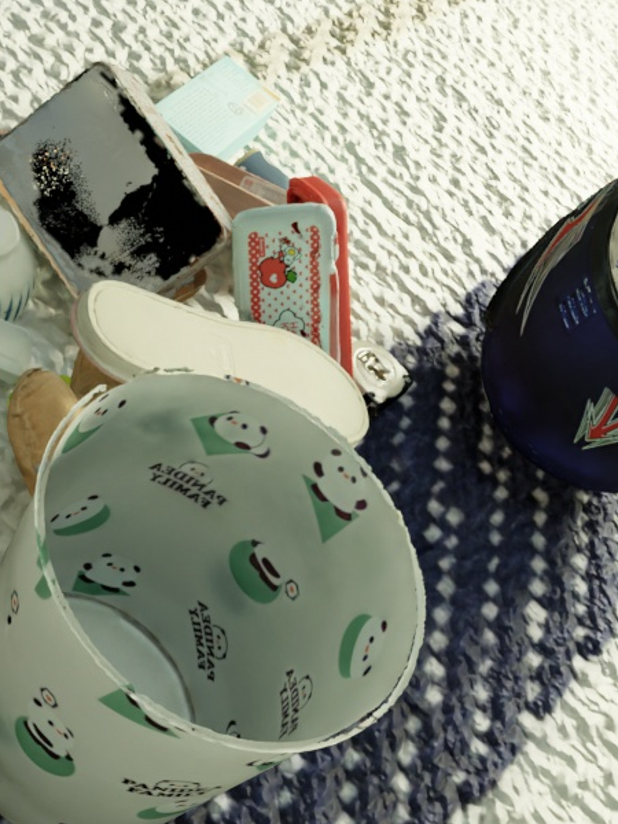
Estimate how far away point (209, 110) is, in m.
1.196
